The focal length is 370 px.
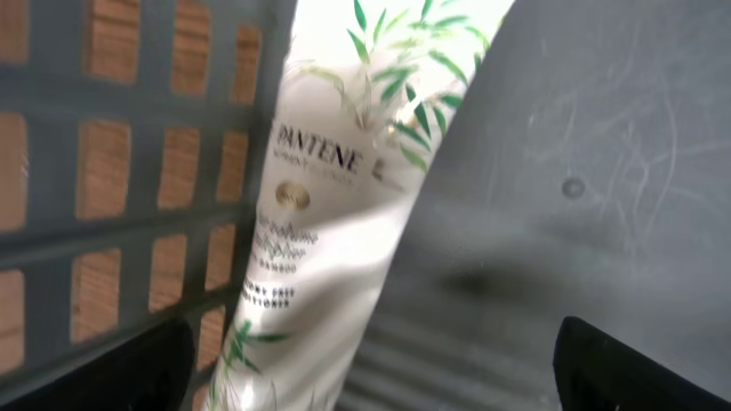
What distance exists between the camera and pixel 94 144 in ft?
0.30

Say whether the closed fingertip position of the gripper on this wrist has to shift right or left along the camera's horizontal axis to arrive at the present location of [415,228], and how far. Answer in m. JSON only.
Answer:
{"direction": "right", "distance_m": 0.019}

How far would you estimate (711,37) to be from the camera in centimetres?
10.8

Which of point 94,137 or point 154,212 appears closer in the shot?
point 94,137

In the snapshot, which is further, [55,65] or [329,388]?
[329,388]

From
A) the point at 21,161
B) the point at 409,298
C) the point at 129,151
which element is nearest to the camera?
the point at 21,161

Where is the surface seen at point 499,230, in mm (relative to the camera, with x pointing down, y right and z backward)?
(8, 48, -133)

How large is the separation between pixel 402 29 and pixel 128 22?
0.07m

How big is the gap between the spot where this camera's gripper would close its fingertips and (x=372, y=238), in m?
0.04

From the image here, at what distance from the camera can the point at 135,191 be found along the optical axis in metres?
0.10

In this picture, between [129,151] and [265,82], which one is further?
[265,82]

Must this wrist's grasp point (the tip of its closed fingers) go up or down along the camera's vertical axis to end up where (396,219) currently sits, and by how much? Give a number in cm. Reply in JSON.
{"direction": "up", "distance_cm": 2.9}

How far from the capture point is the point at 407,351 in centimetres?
15.2

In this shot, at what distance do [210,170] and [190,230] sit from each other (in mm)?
21

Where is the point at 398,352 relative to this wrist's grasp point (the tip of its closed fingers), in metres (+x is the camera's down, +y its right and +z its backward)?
(0.027, 0.014, -0.058)

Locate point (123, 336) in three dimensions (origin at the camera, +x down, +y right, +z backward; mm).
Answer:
(40, -76, -114)

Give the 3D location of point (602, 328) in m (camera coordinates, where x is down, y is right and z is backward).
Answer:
(0.042, 0.082, -0.128)

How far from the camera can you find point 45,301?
91mm

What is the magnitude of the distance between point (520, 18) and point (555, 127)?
38 millimetres

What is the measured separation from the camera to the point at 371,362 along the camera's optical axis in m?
0.16

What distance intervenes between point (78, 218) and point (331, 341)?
0.09 meters

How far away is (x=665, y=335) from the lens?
12.2 centimetres

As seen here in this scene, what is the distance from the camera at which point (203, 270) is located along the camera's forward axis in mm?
137

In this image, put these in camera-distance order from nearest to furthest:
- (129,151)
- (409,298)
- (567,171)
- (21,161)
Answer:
(21,161) < (129,151) < (567,171) < (409,298)

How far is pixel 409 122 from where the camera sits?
110mm

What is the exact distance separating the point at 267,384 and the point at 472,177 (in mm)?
100
